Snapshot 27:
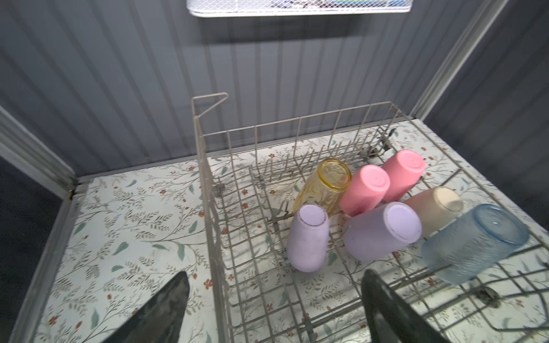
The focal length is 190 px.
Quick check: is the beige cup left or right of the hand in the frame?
right
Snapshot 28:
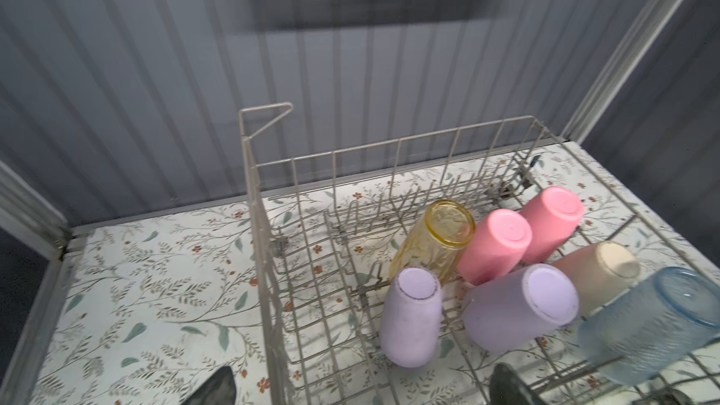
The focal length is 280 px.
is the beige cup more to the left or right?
right
